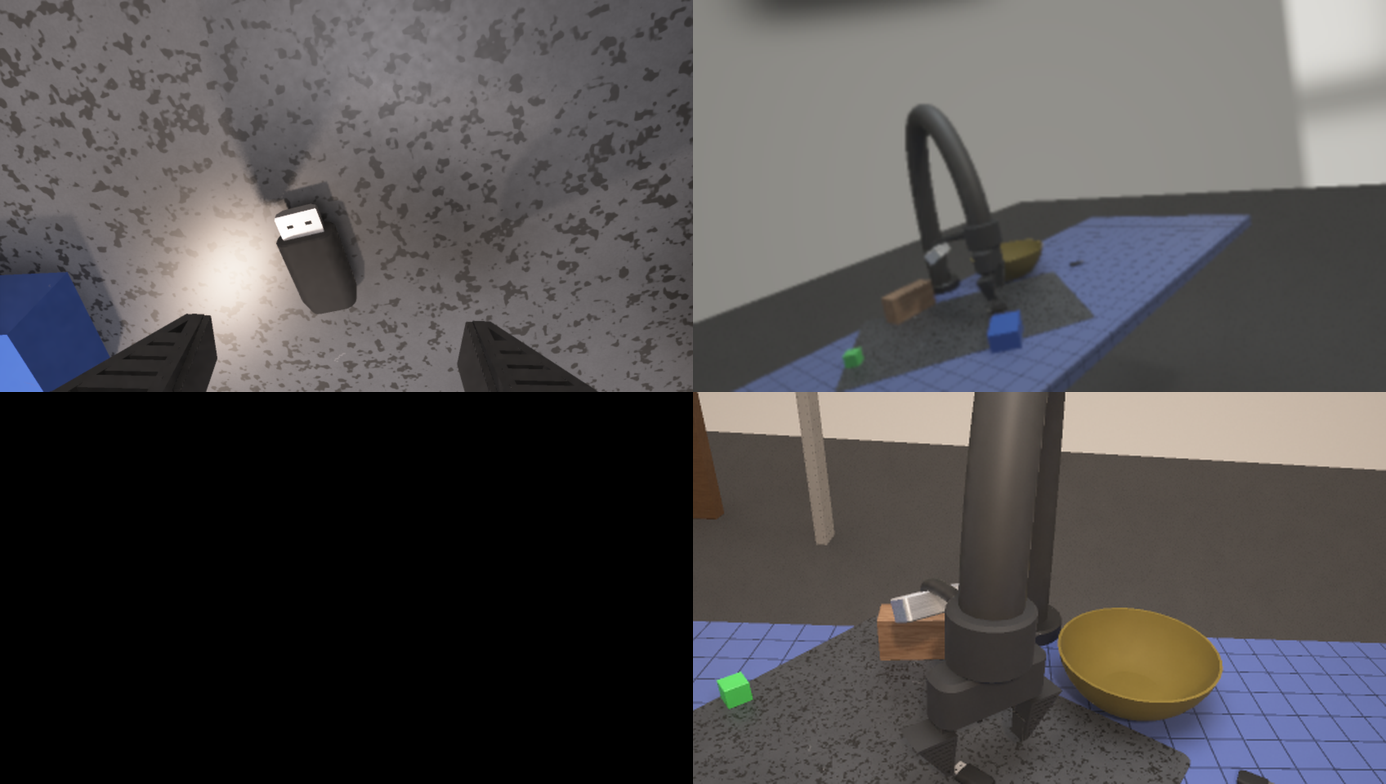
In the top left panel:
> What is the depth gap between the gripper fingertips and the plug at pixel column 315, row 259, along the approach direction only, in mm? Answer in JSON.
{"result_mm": 25}
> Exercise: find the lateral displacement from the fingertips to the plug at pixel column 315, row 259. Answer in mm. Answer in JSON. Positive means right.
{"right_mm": -8}
